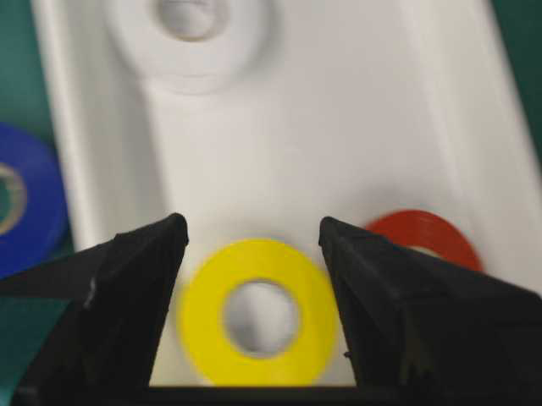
Input: Tell me: point 161,276 or point 14,68, which is nearer the camera?
Output: point 161,276
Input: At what distance from the camera does the yellow roll @ 256,313 appear?
Output: 27.1 cm
Input: How far back from the lens is point 254,68?
Output: 29.8 cm
Input: If you measured straight from point 272,302 to the yellow roll @ 256,313 with a ruler, what would you get?
Output: 1.0 cm
Input: From this vantage point, how far off is point 94,197?
Output: 22.7 cm
Input: How far away from the viewer does point 137,211 sit?
Output: 26.8 cm
Input: How far is point 14,68 to point 161,276?
Output: 19.8 cm
